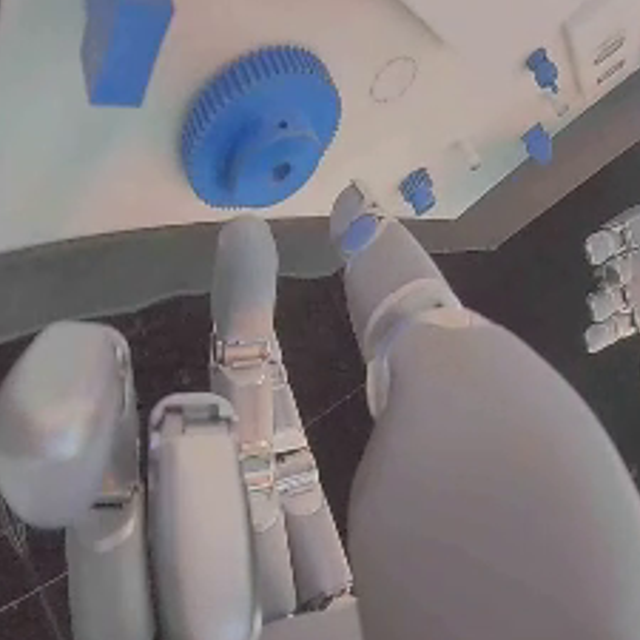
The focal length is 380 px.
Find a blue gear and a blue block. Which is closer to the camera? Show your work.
Blue gear: at (260, 126), depth ≈ 10.8 cm
Blue block: at (132, 9), depth ≈ 4.8 cm
Compare the depths: 4.8 < 10.8
Answer: blue block
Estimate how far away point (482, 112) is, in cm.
21.1
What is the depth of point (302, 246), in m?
0.26
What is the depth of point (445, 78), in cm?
16.3
